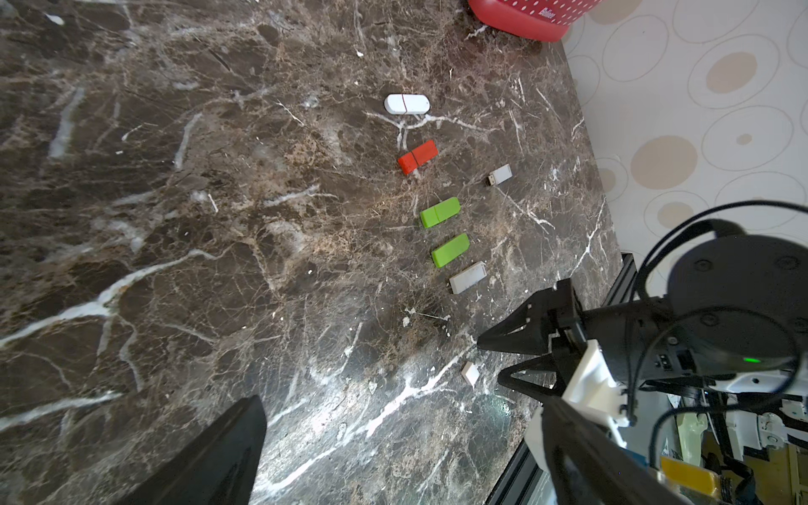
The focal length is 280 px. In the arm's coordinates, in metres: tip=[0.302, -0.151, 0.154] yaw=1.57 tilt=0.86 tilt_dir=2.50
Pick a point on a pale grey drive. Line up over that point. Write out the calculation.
Pale grey drive: at (467, 277)
Spot straight below the gripper: (289, 355)
Gap right in the picture ≈ 0.193 m
Gap up in the picture ≈ 0.066 m
Picture right, in the arm's axes = (cos(yaw), sin(yaw)) = (cos(1.57), sin(1.57)) = (0.001, 1.000)
Picture up, in the arm's axes = (-sin(yaw), cos(yaw)) = (-1.000, 0.001)
Move = gap right * picture right + gap up * picture up = 0.193 * (0.001, 1.000) + 0.066 * (-1.000, 0.001) = (-0.066, 0.193) m
New position = tip + move = (0.302, -0.151) + (-0.066, 0.193) = (0.236, 0.042) m
Length of the move = sqrt((-0.066)^2 + 0.193^2) = 0.204 m
Lined up to begin with (within 0.02 m)? 0.204 >= 0.02, so no
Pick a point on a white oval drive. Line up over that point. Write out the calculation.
White oval drive: at (407, 104)
Spot straight below the gripper: (289, 355)
Gap right in the picture ≈ 0.102 m
Gap up in the picture ≈ 0.233 m
Picture right, in the arm's axes = (cos(yaw), sin(yaw)) = (cos(1.57), sin(1.57)) = (0.001, 1.000)
Picture up, in the arm's axes = (-sin(yaw), cos(yaw)) = (-1.000, 0.001)
Move = gap right * picture right + gap up * picture up = 0.102 * (0.001, 1.000) + 0.233 * (-1.000, 0.001) = (-0.233, 0.102) m
New position = tip + move = (0.302, -0.151) + (-0.233, 0.102) = (0.069, -0.049) m
Length of the move = sqrt((-0.233)^2 + 0.102^2) = 0.254 m
Lined up to begin with (within 0.02 m)? 0.254 >= 0.02, so no
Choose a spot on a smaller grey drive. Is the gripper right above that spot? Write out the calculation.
Smaller grey drive: at (499, 174)
Spot straight below the gripper: (289, 355)
Gap right in the picture ≈ 0.262 m
Gap up in the picture ≈ 0.201 m
Picture right, in the arm's axes = (cos(yaw), sin(yaw)) = (cos(1.57), sin(1.57)) = (0.001, 1.000)
Picture up, in the arm's axes = (-sin(yaw), cos(yaw)) = (-1.000, 0.001)
Move = gap right * picture right + gap up * picture up = 0.262 * (0.001, 1.000) + 0.201 * (-1.000, 0.001) = (-0.201, 0.262) m
New position = tip + move = (0.302, -0.151) + (-0.201, 0.262) = (0.101, 0.111) m
Length of the move = sqrt((-0.201)^2 + 0.262^2) = 0.330 m
Lined up (within 0.02 m)? 0.330 >= 0.02, so no
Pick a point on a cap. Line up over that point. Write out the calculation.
Cap: at (469, 373)
Spot straight below the gripper: (289, 355)
Gap right in the picture ≈ 0.193 m
Gap up in the picture ≈ -0.034 m
Picture right, in the arm's axes = (cos(yaw), sin(yaw)) = (cos(1.57), sin(1.57)) = (0.001, 1.000)
Picture up, in the arm's axes = (-sin(yaw), cos(yaw)) = (-1.000, 0.001)
Move = gap right * picture right + gap up * picture up = 0.193 * (0.001, 1.000) + (-0.034) * (-1.000, 0.001) = (0.034, 0.193) m
New position = tip + move = (0.302, -0.151) + (0.034, 0.193) = (0.336, 0.042) m
Length of the move = sqrt(0.034^2 + 0.193^2) = 0.196 m
Lined up to begin with (within 0.02 m)? 0.196 >= 0.02, so no
